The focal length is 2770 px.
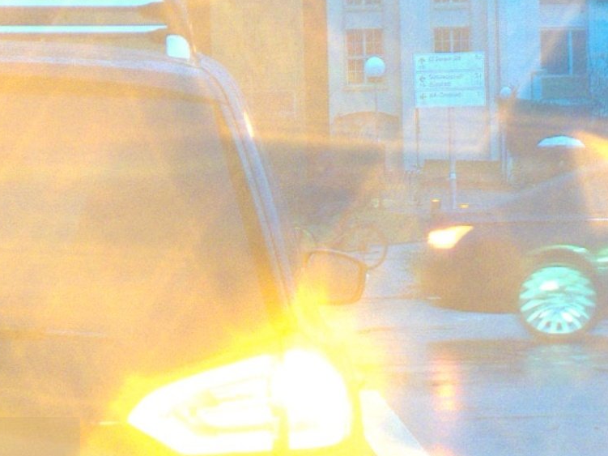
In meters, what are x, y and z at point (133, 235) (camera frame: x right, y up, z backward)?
(-0.30, -0.01, -4.78)

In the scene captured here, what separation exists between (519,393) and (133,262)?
8.01 m

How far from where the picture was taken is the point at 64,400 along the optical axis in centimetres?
471

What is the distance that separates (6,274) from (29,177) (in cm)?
18

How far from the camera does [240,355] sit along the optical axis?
4799mm

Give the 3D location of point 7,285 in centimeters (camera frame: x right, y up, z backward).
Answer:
(-51, -10, -475)

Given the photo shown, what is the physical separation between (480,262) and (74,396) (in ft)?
26.5

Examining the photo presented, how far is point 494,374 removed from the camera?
12817 mm

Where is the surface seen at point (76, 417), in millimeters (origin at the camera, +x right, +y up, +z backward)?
(-387, -320, -4719)

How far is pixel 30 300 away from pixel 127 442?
0.97 ft

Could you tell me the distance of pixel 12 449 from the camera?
186 inches

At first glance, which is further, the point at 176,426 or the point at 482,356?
the point at 482,356

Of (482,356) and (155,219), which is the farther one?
(482,356)

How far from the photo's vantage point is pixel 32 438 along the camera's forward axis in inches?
187

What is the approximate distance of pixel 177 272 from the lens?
4.77 meters

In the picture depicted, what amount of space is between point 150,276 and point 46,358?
0.75 feet

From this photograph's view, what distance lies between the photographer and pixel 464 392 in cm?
1267

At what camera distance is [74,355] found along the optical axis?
15.6ft

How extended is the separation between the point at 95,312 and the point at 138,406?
0.59 feet

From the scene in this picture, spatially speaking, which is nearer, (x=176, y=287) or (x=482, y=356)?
(x=176, y=287)

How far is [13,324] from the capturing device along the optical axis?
470 centimetres
